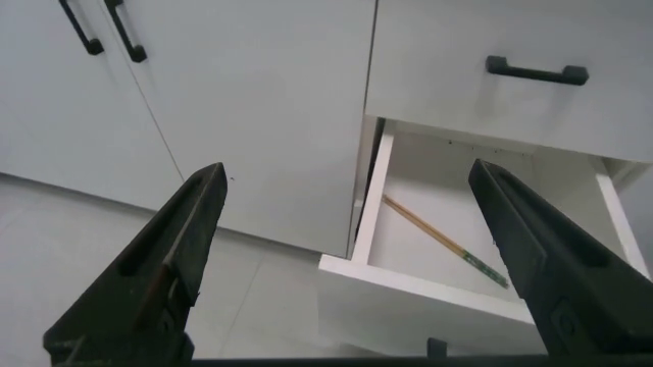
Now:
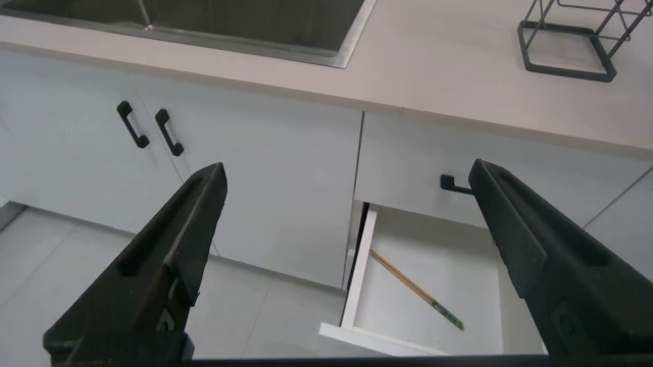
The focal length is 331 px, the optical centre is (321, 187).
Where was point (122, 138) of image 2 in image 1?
[70, 41]
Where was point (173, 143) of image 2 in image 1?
[132, 44]
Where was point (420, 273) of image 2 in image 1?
[447, 223]
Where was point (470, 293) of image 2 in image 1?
hidden
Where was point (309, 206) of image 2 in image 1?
[306, 126]
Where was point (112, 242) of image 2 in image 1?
[82, 213]
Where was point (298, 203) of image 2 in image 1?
[292, 123]
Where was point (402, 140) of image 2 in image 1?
out of view
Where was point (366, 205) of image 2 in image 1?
[381, 125]
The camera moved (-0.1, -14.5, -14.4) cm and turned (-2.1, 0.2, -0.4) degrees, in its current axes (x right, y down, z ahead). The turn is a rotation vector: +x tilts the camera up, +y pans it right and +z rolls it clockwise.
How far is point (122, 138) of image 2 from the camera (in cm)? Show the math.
Match in image 1: (70, 41)
Lens distortion: small
Without the rotation = (70, 41) rotated by (2.1, -0.2, 0.4) degrees = (65, 24)
Disparity in y = 24 - 138 = -114 px
Pixels from centre = 24 - 187 = -163 px
Depth = (focal length * move down - pixels from centre * move ahead) / disparity = (331 * (-14.5) - (-163) * (-14.4)) / (-114) = (-4799.5 - 2347.2) / (-114) = -7146.7 / (-114) = 62.7 cm
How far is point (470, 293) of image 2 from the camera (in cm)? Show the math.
Match in image 1: hidden, so can't triangulate
Estimated depth ~ 68.9 cm
